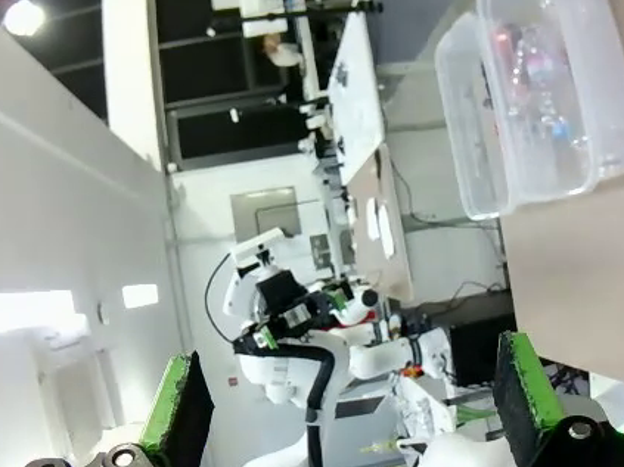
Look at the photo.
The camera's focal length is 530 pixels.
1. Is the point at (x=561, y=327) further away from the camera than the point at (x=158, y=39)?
no
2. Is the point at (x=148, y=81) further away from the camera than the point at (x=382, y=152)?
yes
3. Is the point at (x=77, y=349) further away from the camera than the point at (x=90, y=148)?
no
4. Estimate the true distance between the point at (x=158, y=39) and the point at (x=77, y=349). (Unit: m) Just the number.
3.69
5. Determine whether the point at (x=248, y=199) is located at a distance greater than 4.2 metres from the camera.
yes
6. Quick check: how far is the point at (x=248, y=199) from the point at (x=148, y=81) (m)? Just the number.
1.59
